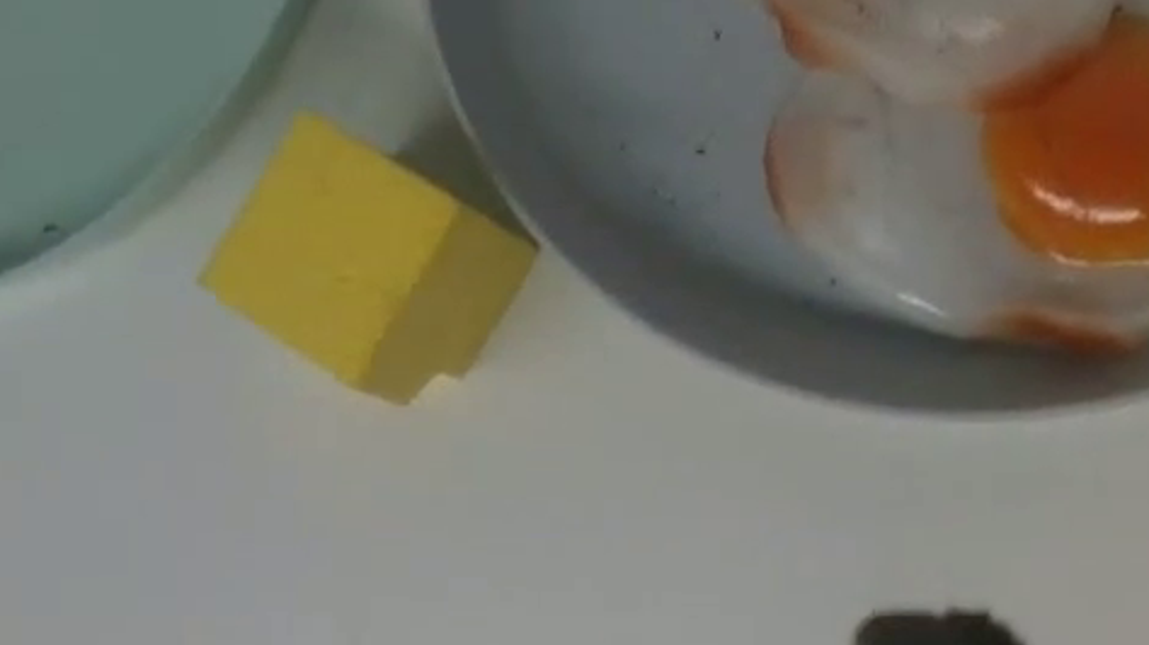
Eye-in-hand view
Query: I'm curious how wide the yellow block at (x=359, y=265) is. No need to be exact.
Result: 46 mm
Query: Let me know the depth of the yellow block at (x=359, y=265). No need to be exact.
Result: 346 mm
